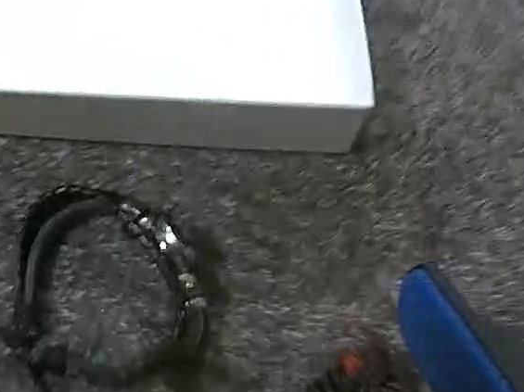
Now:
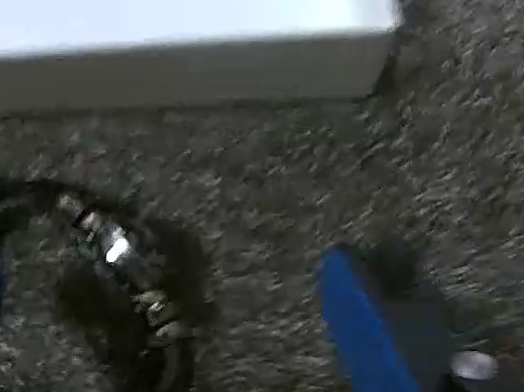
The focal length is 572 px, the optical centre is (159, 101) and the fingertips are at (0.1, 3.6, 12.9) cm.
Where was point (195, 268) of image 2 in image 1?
[214, 263]
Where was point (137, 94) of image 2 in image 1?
[177, 135]
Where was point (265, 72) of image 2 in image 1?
[276, 129]
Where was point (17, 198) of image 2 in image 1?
[88, 201]
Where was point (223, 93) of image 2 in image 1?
[241, 140]
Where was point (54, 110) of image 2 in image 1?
[112, 140]
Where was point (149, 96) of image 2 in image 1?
[187, 138]
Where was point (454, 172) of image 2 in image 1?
[404, 212]
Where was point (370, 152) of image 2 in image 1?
[344, 192]
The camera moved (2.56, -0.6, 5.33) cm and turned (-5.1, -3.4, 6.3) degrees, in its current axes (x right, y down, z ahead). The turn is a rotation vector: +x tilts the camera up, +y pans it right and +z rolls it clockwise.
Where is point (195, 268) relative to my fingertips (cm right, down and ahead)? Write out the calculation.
Same point in image 1: (214, 263)
Lens distortion: small
With the camera's turn undone = (214, 263) rotated by (5.1, 3.4, -6.3) degrees = (261, 202)
Parallax in x = 261 - 195 = 66 px
Pixels from centre = 261 - 159 = 102 px
Depth = (focal length × move right - pixels from centre × move ahead) / parallax = (572 × 2.56 - 102 × 5.33) / 66 = (1464.32 - 543.66) / 66 = 920.66 / 66 = 13.9 cm
Right of the camera = (x - centre x) × depth / focal length = (195 - 159) × 13.9 / 572 = 0.9 cm
Down from the camera = (y - centre y) × depth / focal length = (268 - 101) × 13.9 / 572 = 4.1 cm
Offset = (right, down, depth) - fingertips = (0.9, 4.1, 13.9) - (0.1, 3.6, 12.9) = (0.8, 0.5, 1.0) cm
Between the fingers? maybe
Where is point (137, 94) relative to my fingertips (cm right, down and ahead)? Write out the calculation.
Same point in image 1: (177, 135)
Lens distortion: small
With the camera's turn undone = (177, 135) rotated by (5.1, 3.4, -6.3) degrees = (212, 80)
Parallax in x = 212 - 137 = 75 px
Pixels from centre = 212 - 159 = 53 px
Depth = (focal length × move right - pixels from centre × move ahead) / parallax = (572 × 2.56 - 53 × 5.33) / 75 = (1464.32 - 282.49) / 75 = 1181.83 / 75 = 15.8 cm
Right of the camera = (x - centre x) × depth / focal length = (137 - 159) × 15.8 / 572 = -0.6 cm
Down from the camera = (y - centre y) × depth / focal length = (94 - 101) × 15.8 / 572 = -0.2 cm
Offset = (right, down, depth) - fingertips = (-0.6, -0.2, 15.8) - (0.1, 3.6, 12.9) = (-0.7, -3.8, 2.9) cm
Between the fingers? no
